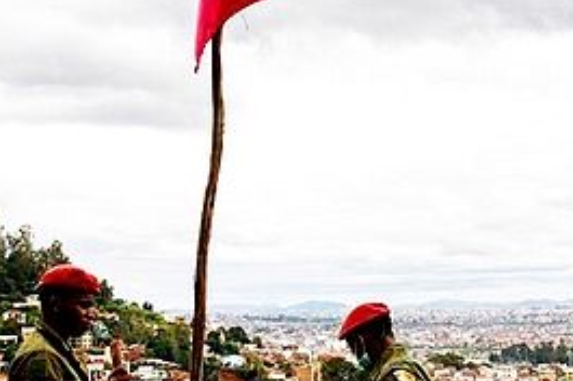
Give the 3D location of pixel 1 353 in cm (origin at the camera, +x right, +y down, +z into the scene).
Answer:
(-1550, 887, 6281)

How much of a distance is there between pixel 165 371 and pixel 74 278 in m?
60.9

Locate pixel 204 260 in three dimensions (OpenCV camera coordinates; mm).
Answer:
(-165, 142, 2321)

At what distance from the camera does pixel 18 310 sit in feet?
216

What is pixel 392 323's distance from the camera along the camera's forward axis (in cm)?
331

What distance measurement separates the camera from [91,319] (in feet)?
9.03

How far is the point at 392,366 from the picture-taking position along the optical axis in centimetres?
311

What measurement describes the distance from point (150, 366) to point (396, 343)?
57.6m

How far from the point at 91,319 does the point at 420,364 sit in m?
0.94

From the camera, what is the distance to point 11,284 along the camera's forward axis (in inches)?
2958

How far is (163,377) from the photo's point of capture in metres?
60.7

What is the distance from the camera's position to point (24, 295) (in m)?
72.9

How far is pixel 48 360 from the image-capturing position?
260 cm

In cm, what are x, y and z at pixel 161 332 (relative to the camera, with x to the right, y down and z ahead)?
(-823, 930, 7567)

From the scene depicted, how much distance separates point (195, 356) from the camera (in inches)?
89.3
